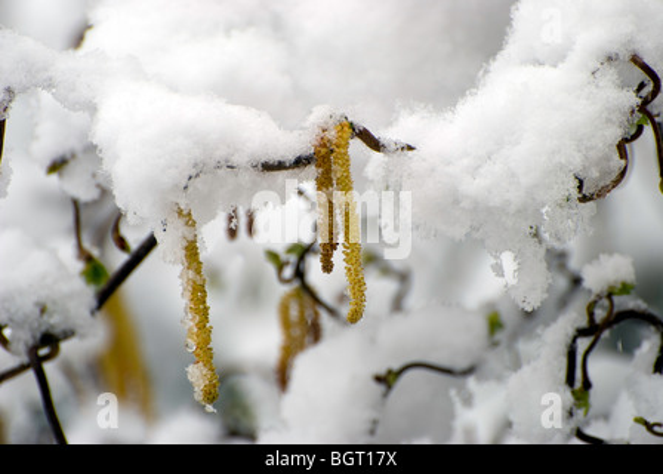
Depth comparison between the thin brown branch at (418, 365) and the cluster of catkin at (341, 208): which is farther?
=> The thin brown branch is farther.
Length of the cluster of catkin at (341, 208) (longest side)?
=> 47 mm or so.
